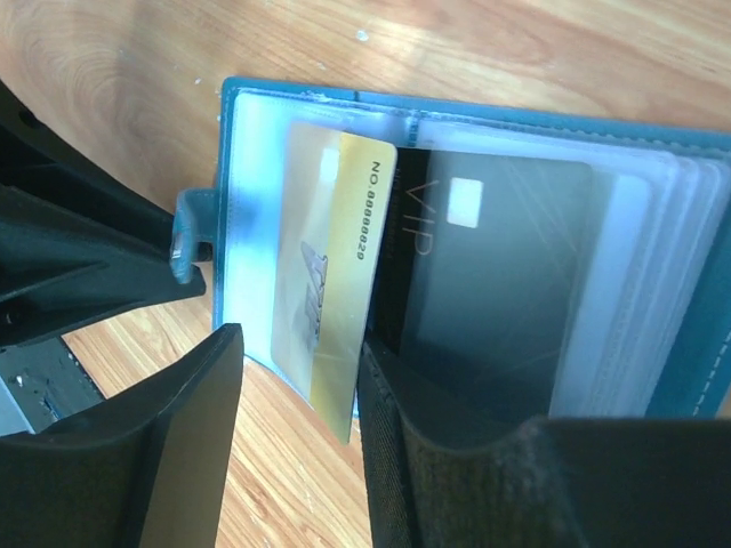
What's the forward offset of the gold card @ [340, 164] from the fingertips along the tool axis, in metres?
0.027 m
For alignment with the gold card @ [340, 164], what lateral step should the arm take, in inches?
0.5 in right
